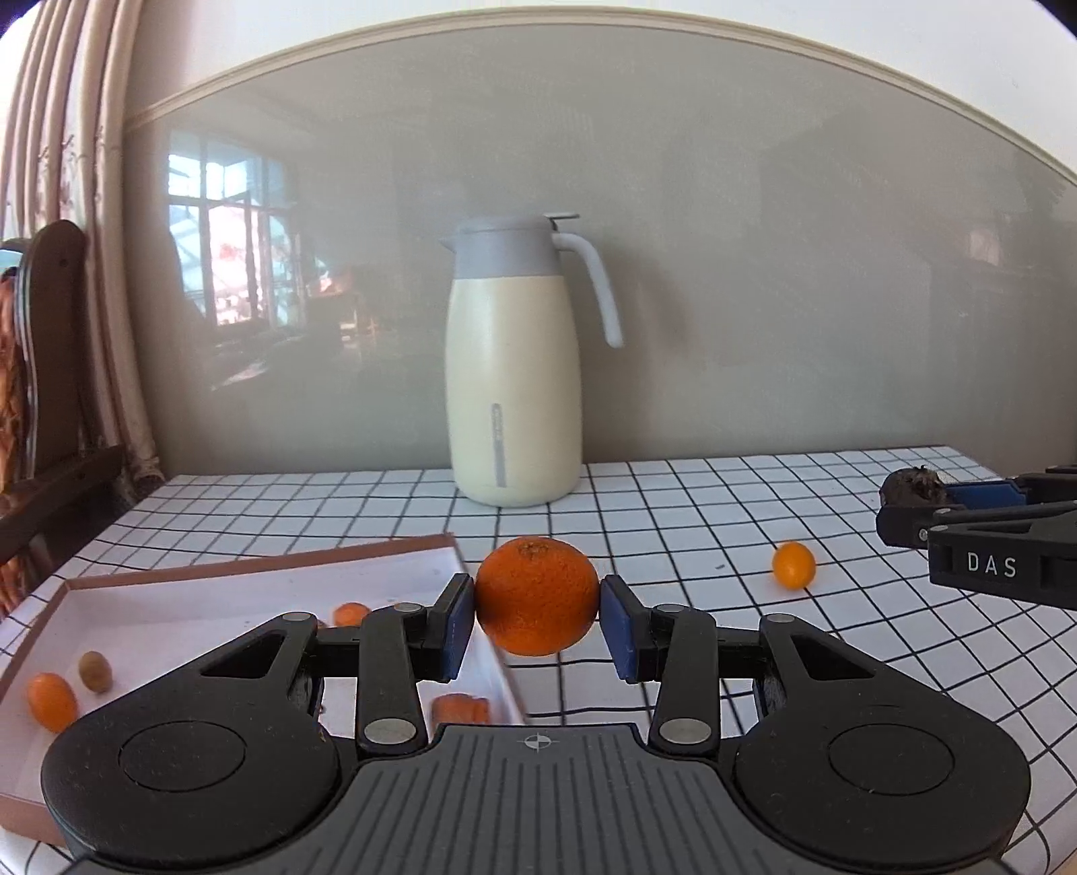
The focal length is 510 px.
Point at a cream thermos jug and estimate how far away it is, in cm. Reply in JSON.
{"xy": [510, 335], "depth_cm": 43.4}
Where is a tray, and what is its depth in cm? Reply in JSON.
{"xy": [151, 621], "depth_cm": 29.1}
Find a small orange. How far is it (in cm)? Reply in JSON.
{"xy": [794, 563], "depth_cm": 32.9}
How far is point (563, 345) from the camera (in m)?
0.46
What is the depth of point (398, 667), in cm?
7.7
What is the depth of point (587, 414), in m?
0.60
